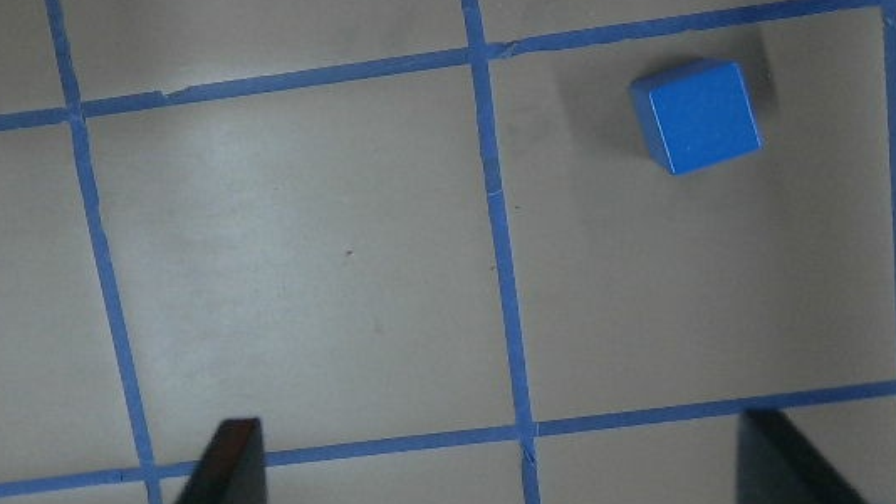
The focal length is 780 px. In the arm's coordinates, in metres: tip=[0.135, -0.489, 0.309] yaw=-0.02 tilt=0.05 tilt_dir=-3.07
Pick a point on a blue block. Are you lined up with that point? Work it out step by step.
Blue block: pixel (693, 108)
Going straight down, the gripper lands at: (483, 195)
Gap right in the image ≈ 0.111 m
Gap up in the image ≈ 0.053 m
Image right, in the arm's axes = (cos(yaw), sin(yaw)) = (cos(-0.02), sin(-0.02)) = (1.000, -0.020)
Image up, in the arm's axes = (-sin(yaw), cos(yaw)) = (0.020, 1.000)
Move = gap right * image right + gap up * image up = 0.111 * (1.000, -0.020) + 0.053 * (0.020, 1.000) = (0.112, 0.051) m
Goal = tip + move = (0.135, -0.489) + (0.112, 0.051) = (0.247, -0.438) m
Distance to move = sqrt(0.112^2 + 0.051^2) = 0.123 m
Lined up (within 0.02 m)? 0.123 >= 0.02, so no
